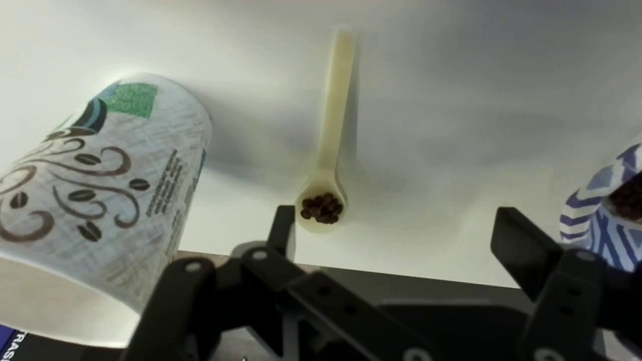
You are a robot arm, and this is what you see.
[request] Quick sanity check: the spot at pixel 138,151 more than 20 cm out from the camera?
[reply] No.
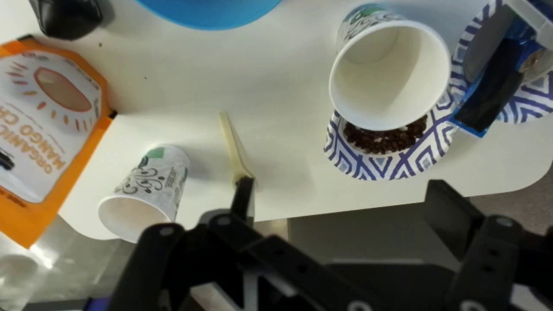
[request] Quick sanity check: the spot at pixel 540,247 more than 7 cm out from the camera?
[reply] Yes.
